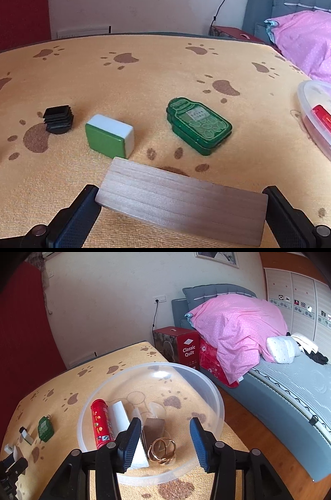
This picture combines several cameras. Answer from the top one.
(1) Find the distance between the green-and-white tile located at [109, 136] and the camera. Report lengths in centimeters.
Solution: 15.7 centimeters
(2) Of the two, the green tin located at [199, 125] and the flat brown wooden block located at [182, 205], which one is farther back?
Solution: The green tin
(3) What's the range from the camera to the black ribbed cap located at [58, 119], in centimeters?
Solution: 17.4 centimeters
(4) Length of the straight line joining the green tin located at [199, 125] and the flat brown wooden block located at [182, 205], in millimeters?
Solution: 103 millimeters
